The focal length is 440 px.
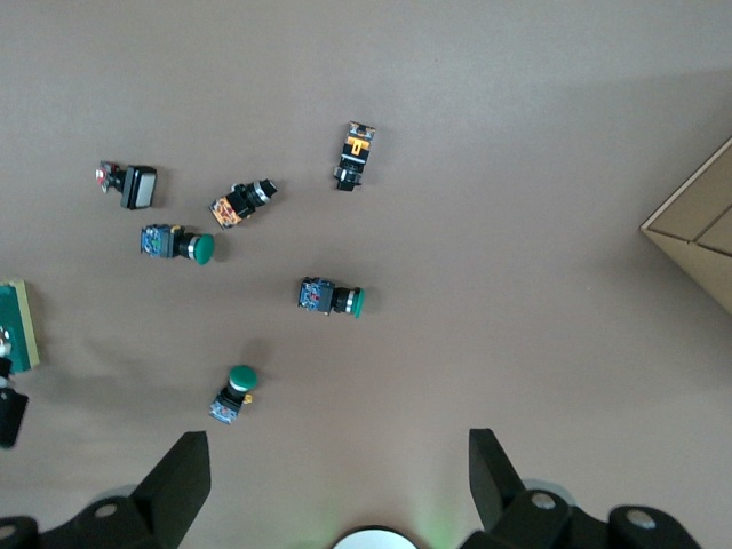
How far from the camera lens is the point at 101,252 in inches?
22.04

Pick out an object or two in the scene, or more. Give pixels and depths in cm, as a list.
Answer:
- switch (20,325): 57.0 cm

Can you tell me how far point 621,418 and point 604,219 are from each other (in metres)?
0.293

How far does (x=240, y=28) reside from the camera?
481 mm

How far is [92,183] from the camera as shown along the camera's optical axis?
1.752 ft

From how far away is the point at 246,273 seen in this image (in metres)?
0.566

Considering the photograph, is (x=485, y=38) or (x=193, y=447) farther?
(x=485, y=38)

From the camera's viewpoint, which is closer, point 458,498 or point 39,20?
point 39,20

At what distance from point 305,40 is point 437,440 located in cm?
54.8

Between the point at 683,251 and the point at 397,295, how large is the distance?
1.072ft

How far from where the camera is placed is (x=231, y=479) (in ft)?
2.184

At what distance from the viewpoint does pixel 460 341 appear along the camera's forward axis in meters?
0.590

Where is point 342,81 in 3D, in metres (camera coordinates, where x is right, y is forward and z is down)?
(-0.030, 0.496, -0.219)

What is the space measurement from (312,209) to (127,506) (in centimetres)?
45.5

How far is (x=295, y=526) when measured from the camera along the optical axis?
69.0 cm

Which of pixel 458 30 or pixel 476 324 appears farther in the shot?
pixel 476 324

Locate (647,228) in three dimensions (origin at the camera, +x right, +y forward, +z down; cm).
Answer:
(33.7, 53.0, -5.8)

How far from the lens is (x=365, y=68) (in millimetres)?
491
